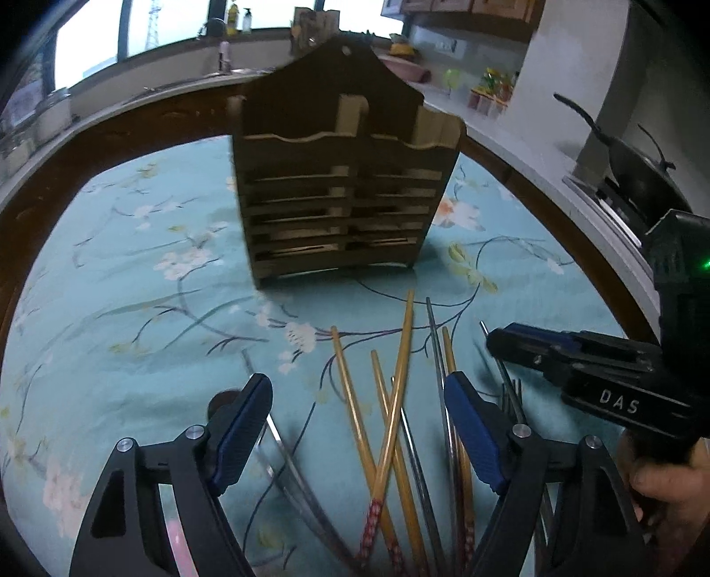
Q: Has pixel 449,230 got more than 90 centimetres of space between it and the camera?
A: no
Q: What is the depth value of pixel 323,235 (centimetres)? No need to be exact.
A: I'd say 23 centimetres.
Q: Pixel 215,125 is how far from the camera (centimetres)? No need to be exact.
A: Somewhere near 94 centimetres.
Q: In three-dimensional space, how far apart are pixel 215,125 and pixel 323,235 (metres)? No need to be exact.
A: Just about 1.22 metres.
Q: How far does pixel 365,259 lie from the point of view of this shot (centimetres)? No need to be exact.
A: About 26 centimetres.
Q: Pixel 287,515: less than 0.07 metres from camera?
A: no
